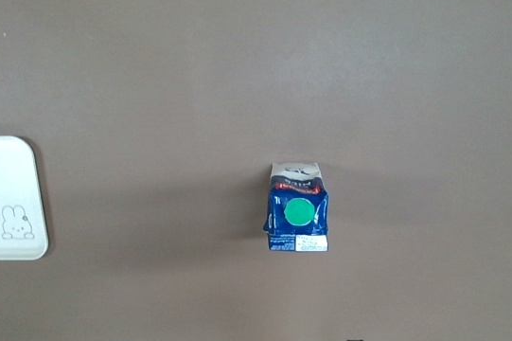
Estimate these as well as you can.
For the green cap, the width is 35 mm.
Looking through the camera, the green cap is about 429 mm away.
